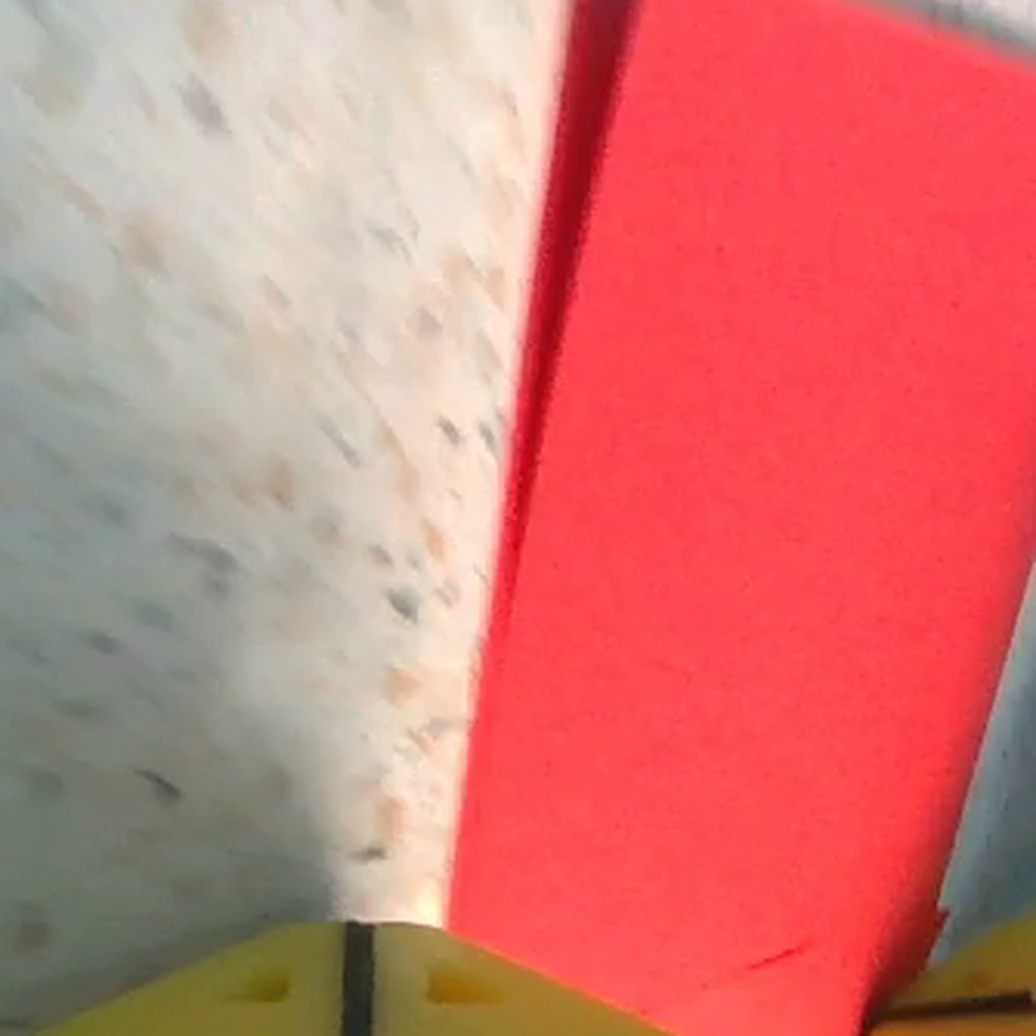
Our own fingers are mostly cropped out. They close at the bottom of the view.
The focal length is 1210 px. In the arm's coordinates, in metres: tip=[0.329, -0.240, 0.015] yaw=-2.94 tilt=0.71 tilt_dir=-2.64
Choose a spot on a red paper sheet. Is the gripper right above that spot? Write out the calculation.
Red paper sheet: at (833, 224)
Spot straight below the gripper: (326, 965)
Offset right in the picture ≈ 0.060 m
Offset up in the picture ≈ 0.057 m
Picture right, in the arm's axes = (cos(yaw), sin(yaw)) = (cos(-2.94), sin(-2.94)) = (-0.980, -0.200)
Picture up, in the arm's axes = (-sin(yaw), cos(yaw)) = (0.200, -0.980)
Move = offset right · picture right + offset up · picture up = 0.060 · (-0.980, -0.200) + 0.057 · (0.200, -0.980) = (-0.047, -0.068) m
Goal = tip + move = (0.329, -0.240) + (-0.047, -0.068) = (0.282, -0.308) m
Distance to move = √((-0.047)² + (-0.068)²) = 0.083 m
Lined up (within 0.02 m)? 0.083 ≥ 0.02, so no
